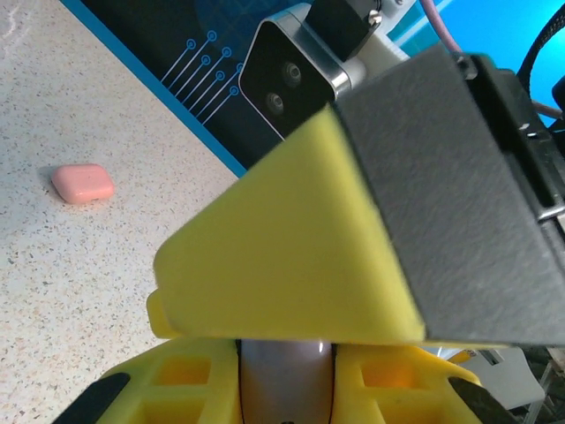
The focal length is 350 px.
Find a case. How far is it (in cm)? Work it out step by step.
Pixel: (283, 381)
Edges: (240, 381), (333, 381)
Apparent span = 333 - 240 = 93 px
Actual span ≈ 1.9 cm
Depth = focal length · actual span / apparent span = 350 · 1.9 / 93 = 7.2 cm
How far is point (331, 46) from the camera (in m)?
0.131
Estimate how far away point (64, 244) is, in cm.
32.9
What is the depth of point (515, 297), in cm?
4.6
